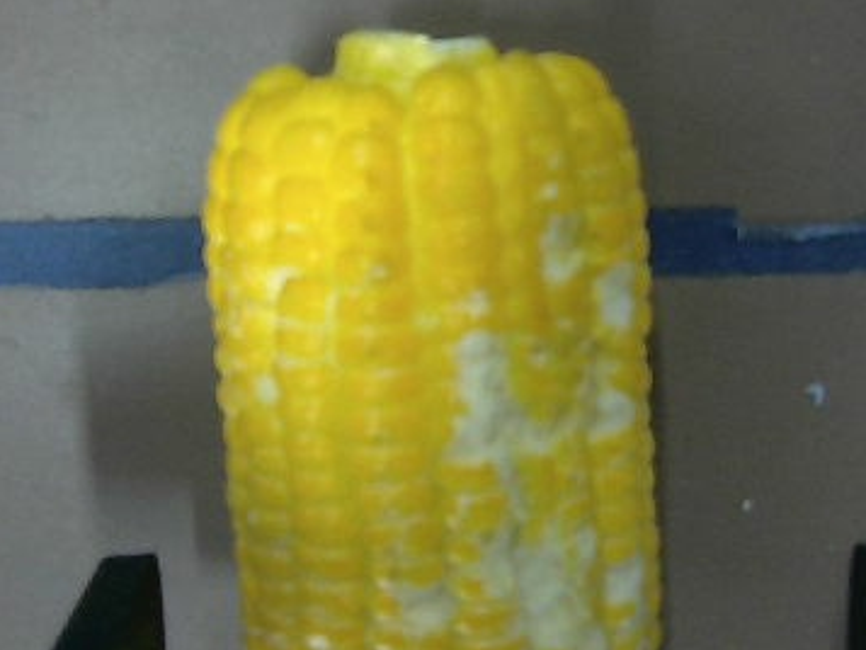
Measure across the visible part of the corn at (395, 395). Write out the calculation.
Actual size ≈ 4.8 cm
Opposite edges: (218, 402), (647, 386)
Apparent size = √((647 − 218)² + (402 − 386)²) = 429 px
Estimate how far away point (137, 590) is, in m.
0.135
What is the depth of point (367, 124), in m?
0.116
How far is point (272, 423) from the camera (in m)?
0.120
